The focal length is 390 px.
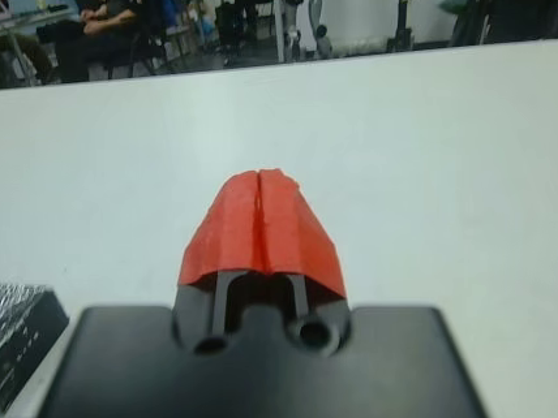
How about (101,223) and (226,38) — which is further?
(226,38)

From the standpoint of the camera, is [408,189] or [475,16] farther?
[475,16]

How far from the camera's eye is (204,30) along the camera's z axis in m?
3.104

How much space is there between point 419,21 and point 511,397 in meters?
3.095

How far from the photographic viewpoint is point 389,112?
0.405 m

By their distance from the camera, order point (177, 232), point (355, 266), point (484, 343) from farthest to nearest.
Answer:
1. point (177, 232)
2. point (355, 266)
3. point (484, 343)

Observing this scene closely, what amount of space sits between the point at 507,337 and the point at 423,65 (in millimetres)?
452

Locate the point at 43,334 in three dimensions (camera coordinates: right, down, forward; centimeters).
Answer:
(-11.7, 6.2, 18.6)

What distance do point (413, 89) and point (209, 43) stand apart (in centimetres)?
302.6

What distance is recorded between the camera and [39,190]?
0.338 m

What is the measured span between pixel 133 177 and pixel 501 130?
319 mm

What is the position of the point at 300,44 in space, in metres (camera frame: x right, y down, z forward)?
(0.144, -1.123, 2.694)

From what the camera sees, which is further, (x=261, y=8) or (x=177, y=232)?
(x=261, y=8)

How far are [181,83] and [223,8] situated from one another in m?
2.826

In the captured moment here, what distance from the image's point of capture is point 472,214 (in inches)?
9.75

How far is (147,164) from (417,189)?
0.236 meters

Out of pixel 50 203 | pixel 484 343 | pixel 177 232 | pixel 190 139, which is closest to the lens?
pixel 484 343

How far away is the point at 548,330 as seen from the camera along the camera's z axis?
17.2 cm

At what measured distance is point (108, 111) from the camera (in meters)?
0.518

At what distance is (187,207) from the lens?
0.946 feet

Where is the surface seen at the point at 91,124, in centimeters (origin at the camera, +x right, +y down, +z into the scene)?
(-23.4, -10.6, 47.5)

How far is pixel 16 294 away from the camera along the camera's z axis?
0.622 ft

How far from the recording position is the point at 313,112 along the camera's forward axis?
42.9 centimetres
